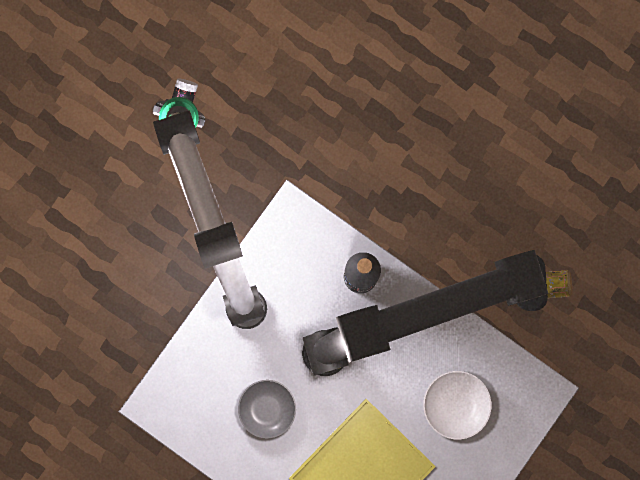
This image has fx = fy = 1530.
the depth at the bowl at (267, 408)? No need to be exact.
11 feet or so.
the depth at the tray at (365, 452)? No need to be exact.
11 feet or so.
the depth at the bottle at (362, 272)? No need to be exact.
10 feet or so.
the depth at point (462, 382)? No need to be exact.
11 feet or so.
